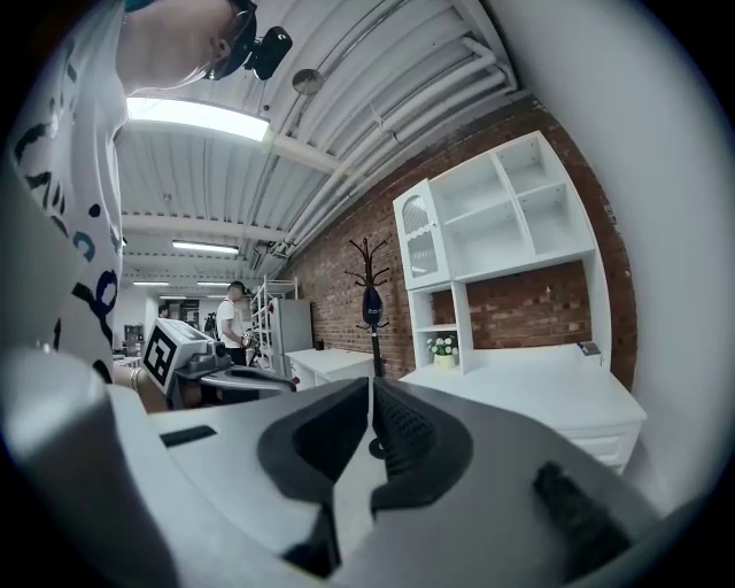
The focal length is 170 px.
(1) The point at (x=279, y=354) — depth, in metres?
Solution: Roughly 2.377 metres from the viewpoint.
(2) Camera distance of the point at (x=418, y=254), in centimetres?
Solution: Around 102.8 centimetres.
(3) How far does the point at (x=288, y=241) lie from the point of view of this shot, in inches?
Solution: Approximately 110.5 inches.
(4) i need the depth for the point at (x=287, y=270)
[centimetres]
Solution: 402.8 centimetres or so.
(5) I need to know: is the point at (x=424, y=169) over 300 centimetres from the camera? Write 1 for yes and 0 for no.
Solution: 0
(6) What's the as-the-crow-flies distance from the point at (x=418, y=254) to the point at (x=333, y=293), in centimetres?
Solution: The distance is about 157.2 centimetres.
